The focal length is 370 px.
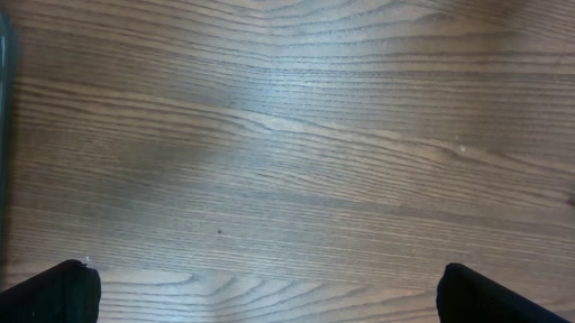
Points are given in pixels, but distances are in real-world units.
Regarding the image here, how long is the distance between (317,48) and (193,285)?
0.826 ft

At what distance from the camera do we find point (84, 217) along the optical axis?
0.315m

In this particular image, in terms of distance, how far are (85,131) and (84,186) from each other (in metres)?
0.049

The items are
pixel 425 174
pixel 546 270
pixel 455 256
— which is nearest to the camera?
pixel 425 174

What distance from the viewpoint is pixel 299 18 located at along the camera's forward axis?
1.044ft

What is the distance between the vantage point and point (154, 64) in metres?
0.300

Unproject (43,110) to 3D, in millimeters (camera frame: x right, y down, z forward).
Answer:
(-204, -43, 289)

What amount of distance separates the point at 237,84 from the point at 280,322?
0.245 meters

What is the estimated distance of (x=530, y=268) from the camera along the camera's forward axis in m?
0.436

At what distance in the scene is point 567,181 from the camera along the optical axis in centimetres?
42.0

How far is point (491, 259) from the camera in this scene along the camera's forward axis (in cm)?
42.1

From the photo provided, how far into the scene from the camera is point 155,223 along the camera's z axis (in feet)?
1.083

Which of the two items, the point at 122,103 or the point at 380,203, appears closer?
the point at 122,103

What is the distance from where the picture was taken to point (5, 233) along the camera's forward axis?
304mm

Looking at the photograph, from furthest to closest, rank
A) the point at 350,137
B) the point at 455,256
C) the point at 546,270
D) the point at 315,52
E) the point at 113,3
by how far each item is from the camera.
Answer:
the point at 546,270 → the point at 455,256 → the point at 350,137 → the point at 315,52 → the point at 113,3

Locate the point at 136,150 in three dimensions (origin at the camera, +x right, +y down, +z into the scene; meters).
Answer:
(-0.133, -0.009, 0.312)

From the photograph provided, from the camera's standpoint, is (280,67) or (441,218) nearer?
(280,67)

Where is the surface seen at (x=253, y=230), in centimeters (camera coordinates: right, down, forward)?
(-3.4, 6.6, 35.2)

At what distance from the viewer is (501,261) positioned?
425 mm

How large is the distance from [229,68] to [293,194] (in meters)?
0.132

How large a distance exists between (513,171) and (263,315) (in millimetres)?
305

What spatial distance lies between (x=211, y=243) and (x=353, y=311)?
171 millimetres
